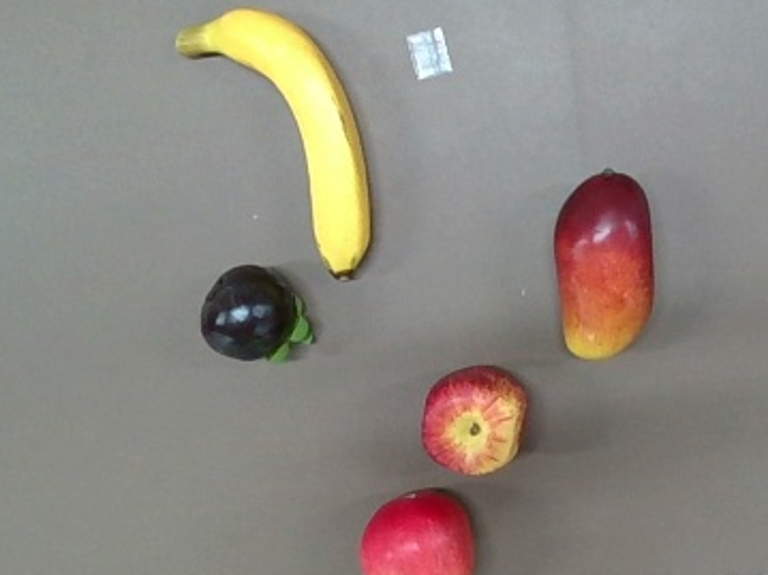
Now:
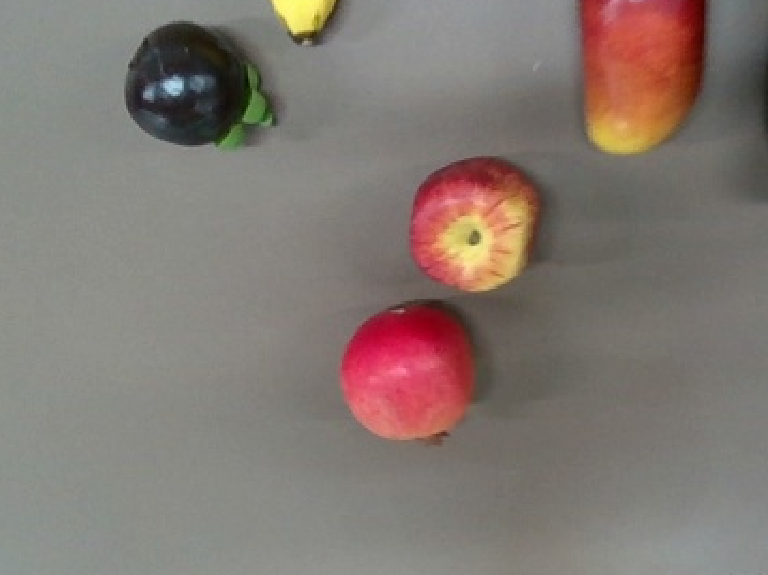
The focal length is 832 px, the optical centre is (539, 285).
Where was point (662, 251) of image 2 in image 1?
[632, 439]
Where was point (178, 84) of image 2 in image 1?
[244, 312]
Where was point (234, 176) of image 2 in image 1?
[278, 384]
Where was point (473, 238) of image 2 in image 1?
[474, 429]
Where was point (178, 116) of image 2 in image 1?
[242, 336]
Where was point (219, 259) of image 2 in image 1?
[260, 455]
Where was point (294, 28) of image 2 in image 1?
[335, 268]
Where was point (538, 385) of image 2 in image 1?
[531, 563]
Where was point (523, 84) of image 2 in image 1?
[513, 306]
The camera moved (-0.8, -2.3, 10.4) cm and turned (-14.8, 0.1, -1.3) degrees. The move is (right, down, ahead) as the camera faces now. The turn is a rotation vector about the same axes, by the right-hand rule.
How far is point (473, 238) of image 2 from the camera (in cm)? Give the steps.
In image 1: (474, 429)
Lens distortion: small
Without the rotation = (474, 429) rotated by (14.8, -0.1, 1.3) degrees = (472, 211)
Disparity in y = 211 - 238 = -27 px
Pixels from centre = 211 - 285 = -74 px
Depth = (focal length × move down - pixels from centre × move ahead) / disparity = (832 × (-2.3) - (-74) × 10.4) / (-27) = (-1913.6 - (-769.6)) / (-27) = -1144 / (-27) = 42.4 cm
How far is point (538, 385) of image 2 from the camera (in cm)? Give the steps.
In image 1: (531, 563)
Lens distortion: small
Without the rotation = (531, 563) rotated by (14.8, -0.1, 1.3) degrees = (526, 338)
Disparity in y = 338 - 385 = -47 px
Pixels from centre = 338 - 285 = 53 px
Depth = (focal length × move down - pixels from centre × move ahead) / disparity = (832 × (-2.3) - 53 × 10.4) / (-47) = (-1913.6 - 551.2) / (-47) = -2464.8 / (-47) = 52.4 cm
